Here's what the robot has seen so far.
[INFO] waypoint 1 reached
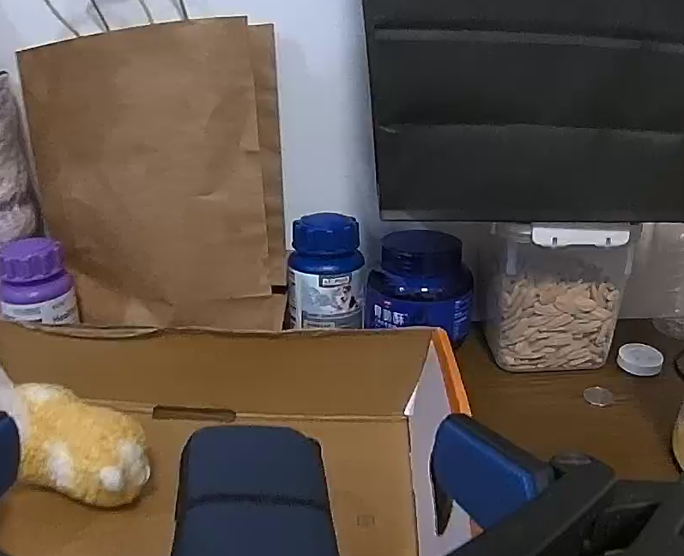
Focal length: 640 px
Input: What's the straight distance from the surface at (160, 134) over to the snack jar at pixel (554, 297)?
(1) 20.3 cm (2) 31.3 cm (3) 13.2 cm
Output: (2) 31.3 cm
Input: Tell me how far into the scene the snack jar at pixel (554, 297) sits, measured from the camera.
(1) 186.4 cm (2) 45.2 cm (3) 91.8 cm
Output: (2) 45.2 cm
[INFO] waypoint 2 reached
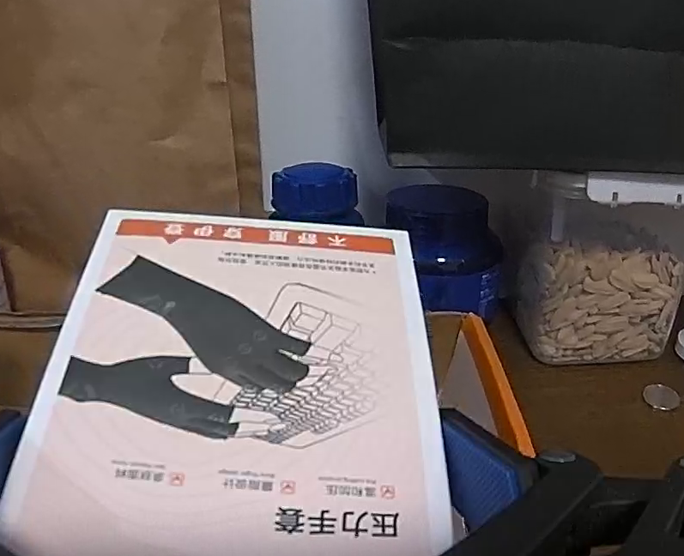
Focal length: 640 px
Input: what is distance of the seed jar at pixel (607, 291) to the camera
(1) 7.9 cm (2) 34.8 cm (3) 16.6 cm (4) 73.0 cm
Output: (2) 34.8 cm
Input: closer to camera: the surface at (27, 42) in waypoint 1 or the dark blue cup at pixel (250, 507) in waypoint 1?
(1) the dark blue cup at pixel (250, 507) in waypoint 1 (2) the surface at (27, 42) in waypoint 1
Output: (1) the dark blue cup at pixel (250, 507) in waypoint 1
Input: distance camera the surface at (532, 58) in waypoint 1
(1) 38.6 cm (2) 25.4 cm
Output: (1) 38.6 cm
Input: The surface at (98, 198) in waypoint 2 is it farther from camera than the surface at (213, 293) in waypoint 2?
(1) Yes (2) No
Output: (1) Yes
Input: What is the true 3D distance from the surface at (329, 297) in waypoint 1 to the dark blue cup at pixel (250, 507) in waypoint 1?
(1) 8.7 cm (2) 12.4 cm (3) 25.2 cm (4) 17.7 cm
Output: (3) 25.2 cm
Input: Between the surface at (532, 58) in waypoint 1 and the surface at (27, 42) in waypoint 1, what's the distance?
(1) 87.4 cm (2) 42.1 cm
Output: (2) 42.1 cm
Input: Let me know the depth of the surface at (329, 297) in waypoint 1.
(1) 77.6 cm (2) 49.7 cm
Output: (2) 49.7 cm
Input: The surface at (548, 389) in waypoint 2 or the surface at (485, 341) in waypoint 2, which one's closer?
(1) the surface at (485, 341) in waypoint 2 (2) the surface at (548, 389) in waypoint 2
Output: (1) the surface at (485, 341) in waypoint 2
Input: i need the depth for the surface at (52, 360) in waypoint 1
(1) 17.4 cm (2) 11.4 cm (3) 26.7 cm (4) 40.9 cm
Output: (4) 40.9 cm
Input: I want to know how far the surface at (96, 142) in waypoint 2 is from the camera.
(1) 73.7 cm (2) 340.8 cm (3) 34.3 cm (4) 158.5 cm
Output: (3) 34.3 cm
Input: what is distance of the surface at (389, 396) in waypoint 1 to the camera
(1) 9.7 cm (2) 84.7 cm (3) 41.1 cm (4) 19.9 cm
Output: (3) 41.1 cm
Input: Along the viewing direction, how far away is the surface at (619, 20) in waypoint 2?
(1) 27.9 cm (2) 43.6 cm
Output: (1) 27.9 cm
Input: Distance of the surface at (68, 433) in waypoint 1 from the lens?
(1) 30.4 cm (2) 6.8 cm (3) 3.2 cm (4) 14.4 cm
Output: (1) 30.4 cm
